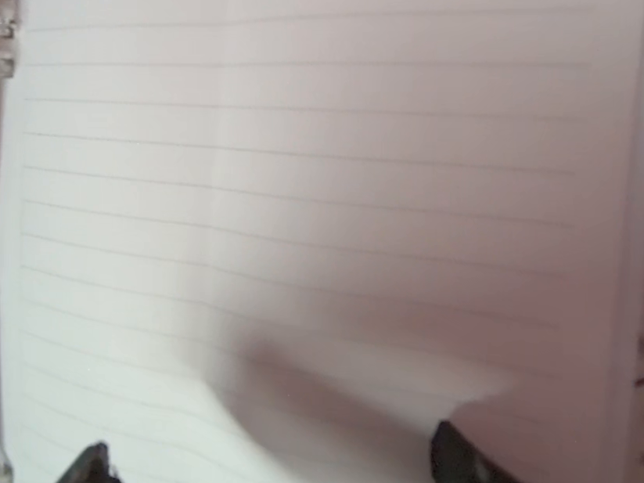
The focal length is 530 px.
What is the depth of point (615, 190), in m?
0.08
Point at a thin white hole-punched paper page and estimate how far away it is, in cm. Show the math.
Location: (315, 242)
Edges: (1, 177), (630, 188)
Size in the image = √((630 - 1)² + (188 - 177)²) = 629 px
True size ≈ 14.0 cm
Depth = focal length × true size / size in the image = 530 × 14.0 / 629 = 11.8 cm
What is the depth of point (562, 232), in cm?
8.8
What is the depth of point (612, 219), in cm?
8.5
